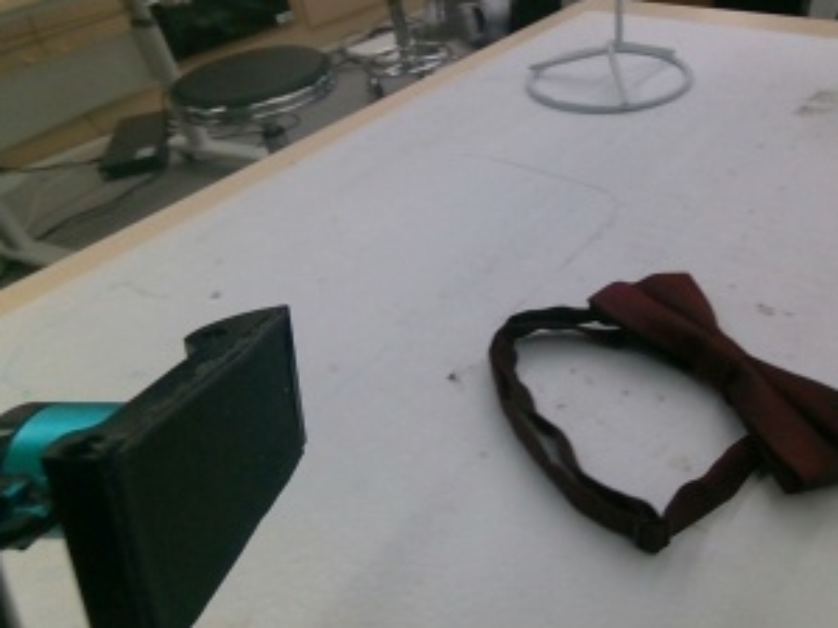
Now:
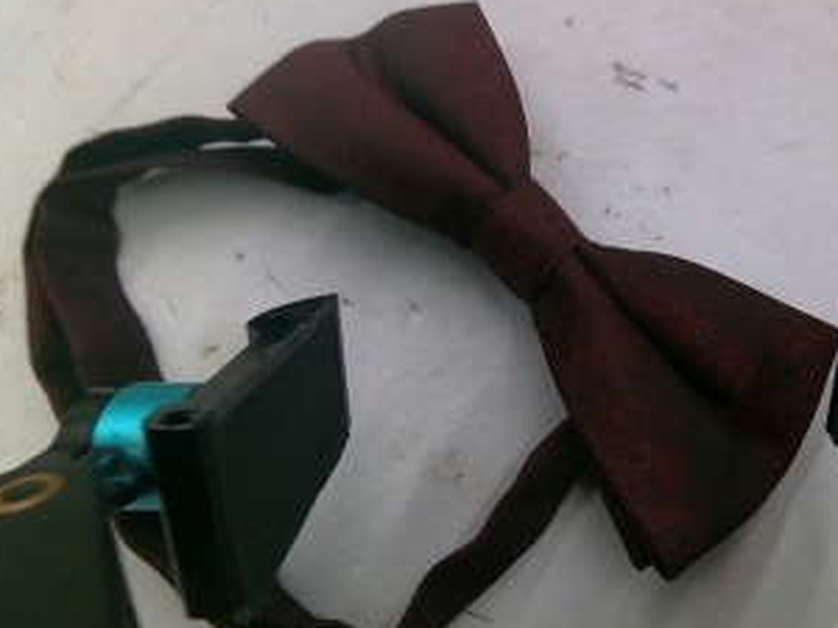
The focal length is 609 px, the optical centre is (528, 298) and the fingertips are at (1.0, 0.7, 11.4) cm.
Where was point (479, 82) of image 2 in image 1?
[694, 299]
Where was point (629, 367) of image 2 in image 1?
[777, 405]
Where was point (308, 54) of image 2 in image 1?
[617, 285]
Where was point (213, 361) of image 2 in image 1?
[563, 410]
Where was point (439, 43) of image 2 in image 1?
[675, 285]
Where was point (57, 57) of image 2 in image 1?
[485, 290]
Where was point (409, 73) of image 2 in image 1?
[663, 294]
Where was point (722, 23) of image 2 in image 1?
[814, 289]
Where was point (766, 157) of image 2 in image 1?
out of view
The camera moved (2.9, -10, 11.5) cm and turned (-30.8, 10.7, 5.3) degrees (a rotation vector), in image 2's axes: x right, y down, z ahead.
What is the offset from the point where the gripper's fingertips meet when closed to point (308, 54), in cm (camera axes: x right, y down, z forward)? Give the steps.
Same point in image 1: (617, 285)
Lens distortion: small
Without the rotation = (617, 285) rotated by (30.8, -10.7, -5.3) degrees = (486, -86)
Shift in x = 486 - 308 = 178 px
Pixels from centre = 486 - 528 = -42 px
Depth = (focal length × move right - pixels from centre × move ahead) / shift = (609 × 2.9 - (-42) × 11.5) / 178 = (1766.1 - (-483)) / 178 = 2249.1 / 178 = 12.6 cm
Right of the camera = (x - centre x) × depth / focal length = (308 - 528) × 12.6 / 609 = -4.6 cm
Down from the camera = (y - centre y) × depth / focal length = (54 - 298) × 12.6 / 609 = -5.0 cm
From the fingertips = (right, down, depth) - fingertips = (-4.6, -5.0, 12.6) - (1.0, 0.7, 11.4) = (-5.6, -5.7, 1.2) cm
Between the fingers? no
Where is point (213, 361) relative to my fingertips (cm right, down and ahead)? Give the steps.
Same point in image 1: (563, 410)
Lens distortion: small
Without the rotation = (563, 410) rotated by (30.8, -10.7, -5.3) degrees = (440, 72)
Shift in y = 72 - 361 = -289 px
Pixels from centre = 72 - 298 = -226 px
Depth = (focal length × move down - pixels from centre × move ahead) / shift = (609 × (-10) - (-226) × 11.5) / (-289) = (-6090 - (-2599)) / (-289) = -3491 / (-289) = 12.1 cm
Right of the camera = (x - centre x) × depth / focal length = (213 - 528) × 12.1 / 609 = -6.3 cm
Down from the camera = (y - centre y) × depth / focal length = (361 - 298) × 12.1 / 609 = 1.3 cm
From the fingertips = (right, down, depth) - fingertips = (-6.3, 1.3, 12.1) - (1.0, 0.7, 11.4) = (-7.3, 0.6, 0.7) cm
Between the fingers? no
